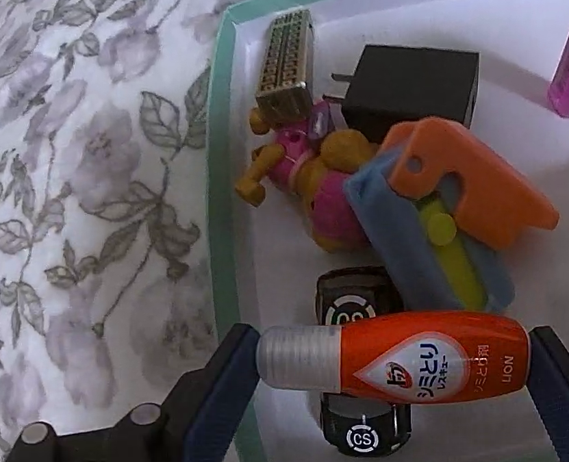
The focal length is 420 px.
Pixel (80, 329) has a depth from the camera of 0.210 m.
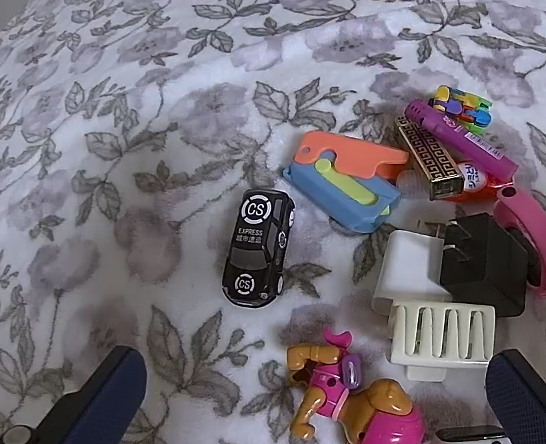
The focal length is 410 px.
Pixel (199, 263) has a depth from the camera of 0.253 m.
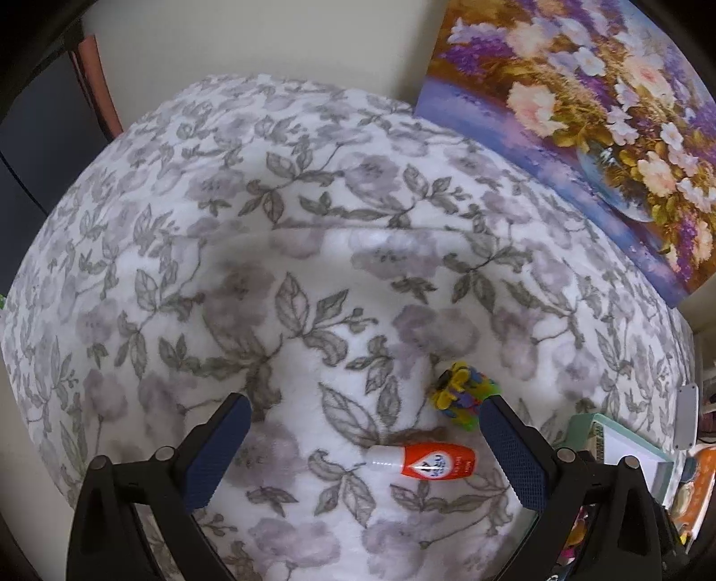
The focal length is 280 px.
Pixel (333, 337) has a depth from the camera of 0.195 m.
